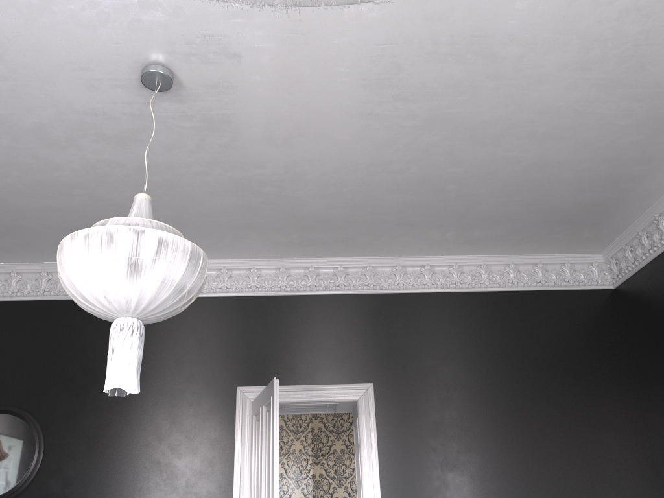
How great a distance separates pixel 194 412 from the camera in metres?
5.73

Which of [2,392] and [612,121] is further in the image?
[2,392]

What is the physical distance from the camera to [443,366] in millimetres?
6027

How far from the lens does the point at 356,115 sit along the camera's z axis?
415cm

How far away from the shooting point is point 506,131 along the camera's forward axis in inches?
173

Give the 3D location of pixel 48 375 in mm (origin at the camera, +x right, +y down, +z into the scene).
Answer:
(-2874, 1161, 5825)

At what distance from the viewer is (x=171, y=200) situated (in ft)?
16.8

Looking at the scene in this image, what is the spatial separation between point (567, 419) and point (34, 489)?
5226 millimetres

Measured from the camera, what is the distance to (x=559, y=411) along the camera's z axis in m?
5.88

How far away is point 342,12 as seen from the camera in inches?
130

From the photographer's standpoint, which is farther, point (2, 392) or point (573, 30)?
point (2, 392)

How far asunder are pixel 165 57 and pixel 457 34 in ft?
5.91

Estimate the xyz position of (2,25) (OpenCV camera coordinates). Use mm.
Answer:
(-1898, -1352, 3309)

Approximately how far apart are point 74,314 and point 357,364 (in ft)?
10.0

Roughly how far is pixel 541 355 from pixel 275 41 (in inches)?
172

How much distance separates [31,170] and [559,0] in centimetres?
403

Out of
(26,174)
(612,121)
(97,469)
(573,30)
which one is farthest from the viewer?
(97,469)

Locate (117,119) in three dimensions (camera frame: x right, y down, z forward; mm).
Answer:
(-1528, -1004, 4099)

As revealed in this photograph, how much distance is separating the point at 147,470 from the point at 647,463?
4891 millimetres

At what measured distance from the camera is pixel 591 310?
6.36 metres

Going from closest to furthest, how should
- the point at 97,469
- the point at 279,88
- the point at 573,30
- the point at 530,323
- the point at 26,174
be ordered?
the point at 573,30, the point at 279,88, the point at 26,174, the point at 97,469, the point at 530,323

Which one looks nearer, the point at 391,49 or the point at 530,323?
the point at 391,49

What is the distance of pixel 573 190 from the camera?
5.23m
